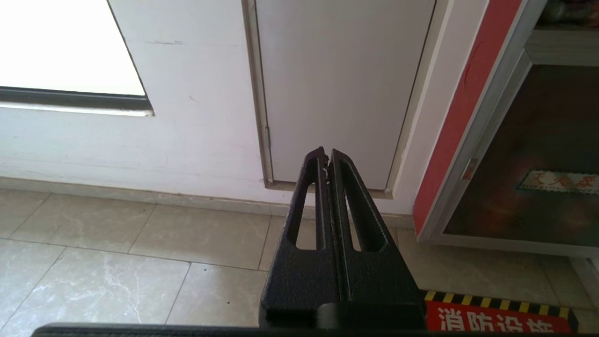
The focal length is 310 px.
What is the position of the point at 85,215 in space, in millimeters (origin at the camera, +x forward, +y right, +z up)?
(1485, -1034, -214)

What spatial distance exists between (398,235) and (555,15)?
3.110 feet

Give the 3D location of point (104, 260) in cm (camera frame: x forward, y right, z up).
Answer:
(131.8, -83.5, -38.7)

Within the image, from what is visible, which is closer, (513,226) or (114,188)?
(513,226)

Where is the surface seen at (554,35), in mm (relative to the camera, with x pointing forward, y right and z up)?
(632, 535, 281)

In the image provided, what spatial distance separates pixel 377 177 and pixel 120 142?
1078mm

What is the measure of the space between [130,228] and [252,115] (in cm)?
84.1

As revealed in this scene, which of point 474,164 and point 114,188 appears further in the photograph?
point 114,188

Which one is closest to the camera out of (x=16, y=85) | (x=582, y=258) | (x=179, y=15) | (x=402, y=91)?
(x=179, y=15)

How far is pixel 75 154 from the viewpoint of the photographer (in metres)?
1.363

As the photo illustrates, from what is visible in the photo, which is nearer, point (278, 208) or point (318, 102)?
point (318, 102)

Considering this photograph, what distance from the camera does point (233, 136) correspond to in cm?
117.4

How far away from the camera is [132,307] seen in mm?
1177

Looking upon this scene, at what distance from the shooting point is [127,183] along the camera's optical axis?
1457mm

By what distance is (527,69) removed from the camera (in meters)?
0.684

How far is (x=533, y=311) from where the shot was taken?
1.112 metres

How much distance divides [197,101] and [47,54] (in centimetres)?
57.8

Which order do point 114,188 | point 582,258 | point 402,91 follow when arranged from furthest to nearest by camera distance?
point 114,188 → point 582,258 → point 402,91

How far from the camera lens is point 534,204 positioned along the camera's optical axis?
96.7 cm

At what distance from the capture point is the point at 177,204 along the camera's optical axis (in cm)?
148.6

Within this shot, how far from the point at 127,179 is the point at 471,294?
1.556 metres

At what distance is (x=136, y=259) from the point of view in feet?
4.311

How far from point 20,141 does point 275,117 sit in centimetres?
116.8
